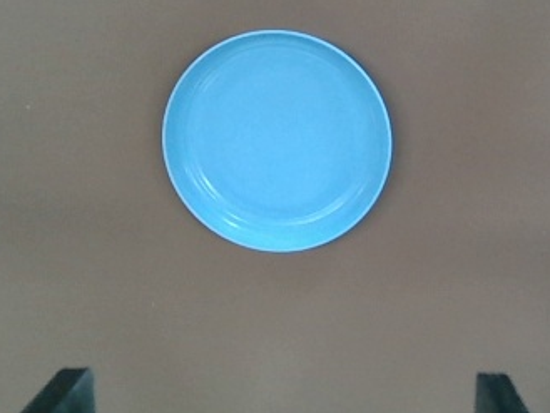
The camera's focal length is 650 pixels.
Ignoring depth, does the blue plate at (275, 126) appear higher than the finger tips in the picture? yes
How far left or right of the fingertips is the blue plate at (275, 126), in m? 0.04 left
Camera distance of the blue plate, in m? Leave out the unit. 0.57
